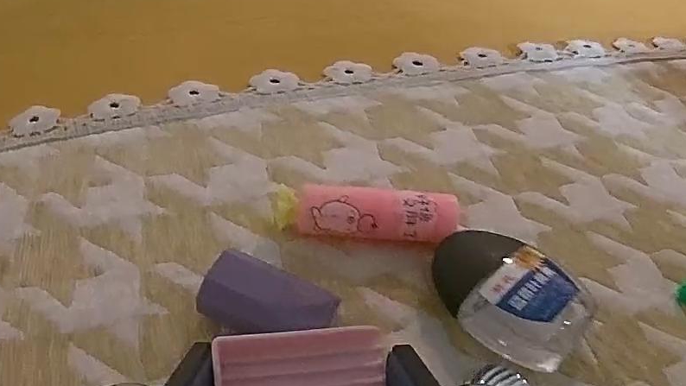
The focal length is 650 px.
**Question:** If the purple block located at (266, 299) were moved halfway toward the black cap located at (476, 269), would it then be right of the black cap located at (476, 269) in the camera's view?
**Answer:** no

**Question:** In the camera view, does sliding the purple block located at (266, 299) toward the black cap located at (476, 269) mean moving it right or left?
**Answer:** right

